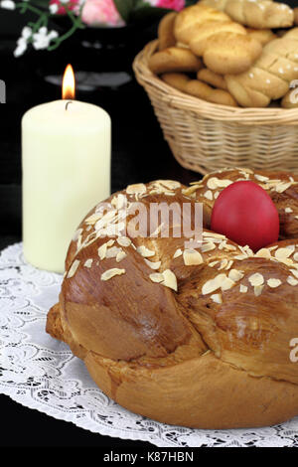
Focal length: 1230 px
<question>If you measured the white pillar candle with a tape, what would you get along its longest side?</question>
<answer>It measures roughly 130 mm.</answer>
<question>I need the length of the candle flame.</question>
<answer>It's about 26 mm long.</answer>
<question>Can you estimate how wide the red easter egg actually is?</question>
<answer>Roughly 39 mm.</answer>
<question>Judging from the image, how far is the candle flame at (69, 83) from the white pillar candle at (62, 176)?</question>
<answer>They're about 74 mm apart.</answer>
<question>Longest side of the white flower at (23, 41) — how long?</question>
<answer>About 27 mm.</answer>
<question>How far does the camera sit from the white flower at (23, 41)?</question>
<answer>That's 1093 mm.</answer>
